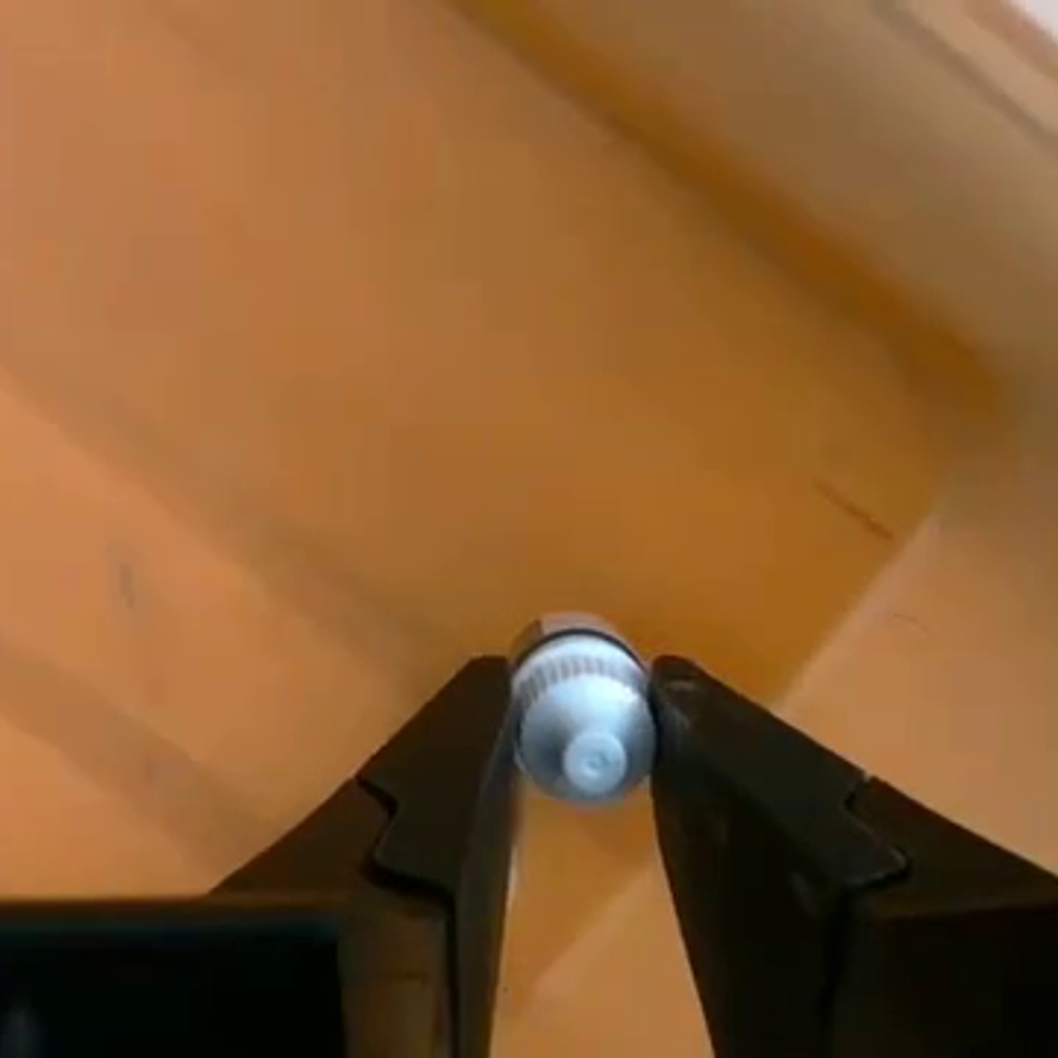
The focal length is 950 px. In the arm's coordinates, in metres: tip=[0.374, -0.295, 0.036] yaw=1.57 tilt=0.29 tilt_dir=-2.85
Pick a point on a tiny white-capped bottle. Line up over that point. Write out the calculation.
Tiny white-capped bottle: pixel (577, 709)
Spot straight below the gripper: (584, 693)
Gap right in the image ~ -0.001 m
Gap up in the image ~ 0.001 m
Image right, in the arm's axes = (cos(yaw), sin(yaw)) = (cos(1.57), sin(1.57)) = (0.001, 1.000)
Image up, in the arm's axes = (-sin(yaw), cos(yaw)) = (-1.000, 0.001)
Move = gap right * image right + gap up * image up = -0.001 * (0.001, 1.000) + 0.001 * (-1.000, 0.001) = (-0.001, -0.001) m
Target = tip + move = (0.374, -0.295) + (-0.001, -0.001) = (0.373, -0.296) m
Length of the move = sqrt((-0.001)**2 + (-0.001)**2) = 0.001 m
Lined up to begin with (within 0.02 m)? 0.001 < 0.02, so yes
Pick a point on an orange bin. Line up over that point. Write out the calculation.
Orange bin: pixel (130, 442)
Spot straight below the gripper: (584, 693)
Gap right in the image ~ -0.070 m
Gap up in the image ~ 0.029 m
Image right, in the arm's axes = (cos(yaw), sin(yaw)) = (cos(1.57), sin(1.57)) = (0.001, 1.000)
Image up, in the arm's axes = (-sin(yaw), cos(yaw)) = (-1.000, 0.001)
Move = gap right * image right + gap up * image up = -0.070 * (0.001, 1.000) + 0.029 * (-1.000, 0.001) = (-0.029, -0.070) m
Target = tip + move = (0.374, -0.295) + (-0.029, -0.070) = (0.345, -0.365) m
Length of the move = sqrt((-0.029)**2 + (-0.070)**2) = 0.076 m
Lined up to begin with (within 0.02 m)? 0.076 >= 0.02, so no
